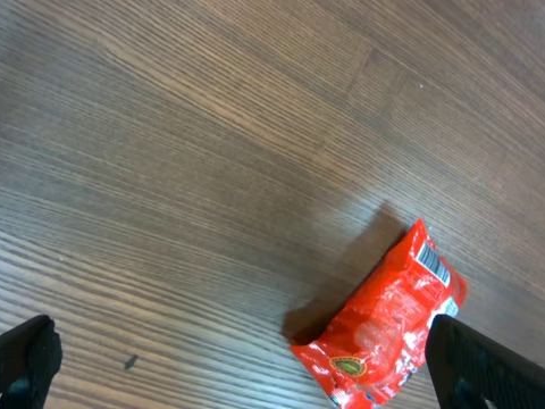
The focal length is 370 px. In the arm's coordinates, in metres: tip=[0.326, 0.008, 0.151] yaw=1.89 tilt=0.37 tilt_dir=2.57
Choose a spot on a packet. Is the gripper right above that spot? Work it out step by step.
Packet: at (385, 331)
Spot straight below the gripper: (173, 201)
Error right in the picture: about 0.159 m
Error up in the picture: about -0.107 m
Picture right, in the arm's axes = (cos(yaw), sin(yaw)) = (cos(1.89), sin(1.89)) = (-0.314, 0.949)
Picture up, in the arm's axes = (-sin(yaw), cos(yaw)) = (-0.949, -0.314)
Move = error right * picture right + error up * picture up = 0.159 * (-0.314, 0.949) + (-0.107) * (-0.949, -0.314) = (0.052, 0.184) m
Target = tip + move = (0.326, 0.008) + (0.052, 0.184) = (0.378, 0.192) m
Distance to move = sqrt(0.052^2 + 0.184^2) = 0.191 m
Lined up (within 0.02 m)? 0.191 >= 0.02, so no
